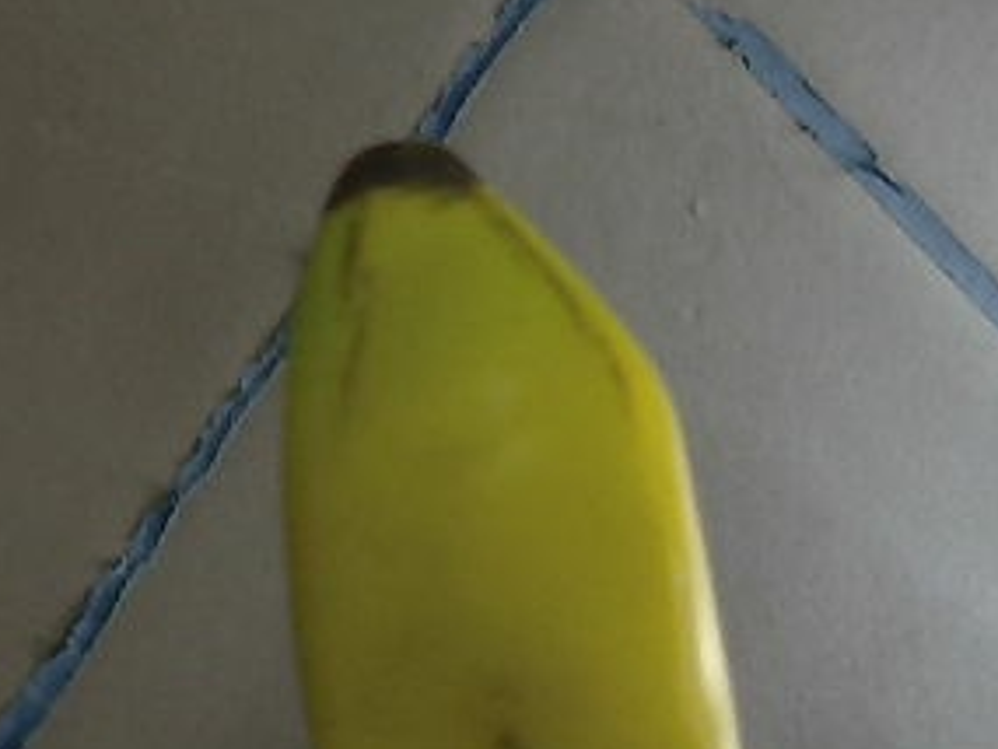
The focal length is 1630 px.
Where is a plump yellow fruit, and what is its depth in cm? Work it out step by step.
Pixel: (513, 677)
Opposite edges: (296, 596), (702, 536)
Size in the image = sqrt((702 - 296)^2 + (596 - 536)^2) = 410 px
True size: about 3.2 cm
Distance = focal length * true size / size in the image = 1630 * 3.2 / 410 = 12.7 cm
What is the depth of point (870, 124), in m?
0.452
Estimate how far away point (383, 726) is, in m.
0.122
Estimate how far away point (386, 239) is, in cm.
13.2
